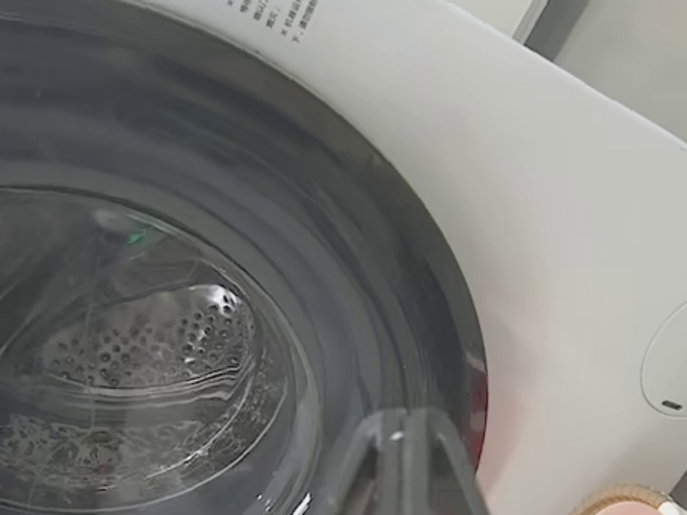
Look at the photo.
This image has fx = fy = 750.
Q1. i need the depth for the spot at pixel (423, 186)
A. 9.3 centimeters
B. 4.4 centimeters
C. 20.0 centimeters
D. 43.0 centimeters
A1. D

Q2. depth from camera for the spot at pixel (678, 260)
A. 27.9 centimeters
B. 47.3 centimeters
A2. B

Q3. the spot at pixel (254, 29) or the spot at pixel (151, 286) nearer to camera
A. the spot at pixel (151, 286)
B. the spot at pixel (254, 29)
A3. B

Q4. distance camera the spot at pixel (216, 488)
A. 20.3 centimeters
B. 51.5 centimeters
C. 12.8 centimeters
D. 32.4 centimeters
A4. B

